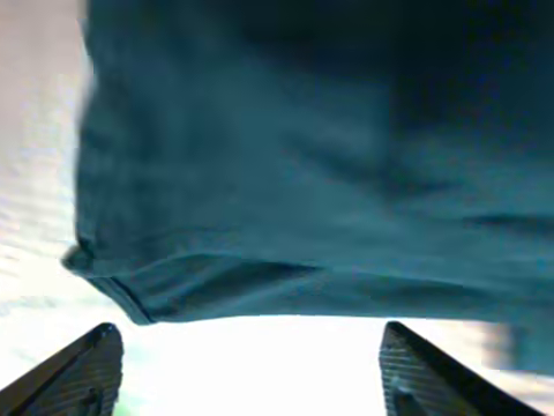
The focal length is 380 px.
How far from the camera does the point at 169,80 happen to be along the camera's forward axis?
4.47 inches

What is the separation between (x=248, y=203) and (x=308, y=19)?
0.064m

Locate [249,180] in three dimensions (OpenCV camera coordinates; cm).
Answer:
(-1.0, -1.0, 13.3)

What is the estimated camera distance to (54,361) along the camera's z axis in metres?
0.067

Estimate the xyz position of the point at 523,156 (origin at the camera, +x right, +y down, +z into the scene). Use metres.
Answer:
(0.078, -0.016, 0.125)

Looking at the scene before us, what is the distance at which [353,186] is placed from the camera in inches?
5.21

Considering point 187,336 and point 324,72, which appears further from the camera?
point 187,336

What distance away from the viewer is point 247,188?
0.135 m

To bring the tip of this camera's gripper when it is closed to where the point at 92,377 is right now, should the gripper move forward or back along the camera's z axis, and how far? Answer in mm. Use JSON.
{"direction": "back", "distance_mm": 19}

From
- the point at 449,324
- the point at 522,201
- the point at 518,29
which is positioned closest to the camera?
the point at 518,29

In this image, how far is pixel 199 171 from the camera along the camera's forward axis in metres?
0.131

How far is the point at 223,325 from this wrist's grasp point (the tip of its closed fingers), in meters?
0.075

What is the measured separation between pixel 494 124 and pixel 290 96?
6.3 cm

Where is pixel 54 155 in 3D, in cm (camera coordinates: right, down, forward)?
(-7.9, -1.9, 12.6)

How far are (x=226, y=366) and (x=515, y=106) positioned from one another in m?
0.156

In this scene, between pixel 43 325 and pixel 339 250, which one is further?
pixel 43 325

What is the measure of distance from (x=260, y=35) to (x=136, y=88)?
0.042 meters

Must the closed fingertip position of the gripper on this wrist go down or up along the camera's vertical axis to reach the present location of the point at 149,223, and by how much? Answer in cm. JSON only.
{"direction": "up", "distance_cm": 2.8}

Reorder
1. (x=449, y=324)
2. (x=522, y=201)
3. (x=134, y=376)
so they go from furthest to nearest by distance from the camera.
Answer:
1. (x=134, y=376)
2. (x=449, y=324)
3. (x=522, y=201)

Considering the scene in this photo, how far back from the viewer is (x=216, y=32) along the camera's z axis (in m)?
0.106

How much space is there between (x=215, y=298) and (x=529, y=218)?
12.1 centimetres

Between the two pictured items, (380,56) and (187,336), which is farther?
(187,336)

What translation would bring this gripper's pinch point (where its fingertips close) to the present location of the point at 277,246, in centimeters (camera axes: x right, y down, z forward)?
(0.9, -1.9, 5.1)

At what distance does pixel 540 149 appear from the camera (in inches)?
4.88

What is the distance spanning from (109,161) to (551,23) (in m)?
0.137

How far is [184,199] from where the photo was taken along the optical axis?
0.136 meters

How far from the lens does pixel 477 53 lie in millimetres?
109
